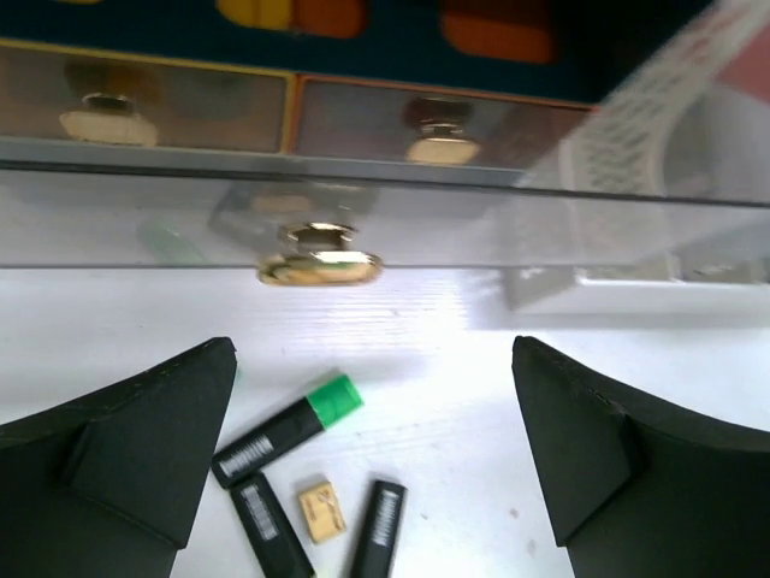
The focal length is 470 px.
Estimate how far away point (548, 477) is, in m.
0.119
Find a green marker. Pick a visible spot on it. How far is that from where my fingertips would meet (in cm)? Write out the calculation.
Where the fingertips would meet: at (369, 347), depth ~ 14.9 cm
Green marker: at (289, 425), depth ~ 30.7 cm
Forward = object depth - fingertip depth = 30.7 - 14.9 = 15.8 cm
Right of the fingertips ~ -5.9 cm
Down from the fingertips ~ 6.9 cm
Distance = sqrt(forward**2 + right**2 + down**2) = sqrt(15.8**2 + (-5.9)**2 + 6.9**2) = 18.2 cm
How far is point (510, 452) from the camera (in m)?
0.359
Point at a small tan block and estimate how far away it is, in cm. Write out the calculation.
Pixel: (320, 509)
Opposite edges: (313, 486), (331, 538)
Size in pixels = sqrt((331 - 313)**2 + (538 - 486)**2) = 55 px
Real size ~ 3.5 cm
Distance = focal length * real size / size in pixels = 470 * 3.5 / 55 = 29.9 cm
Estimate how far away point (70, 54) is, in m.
0.188
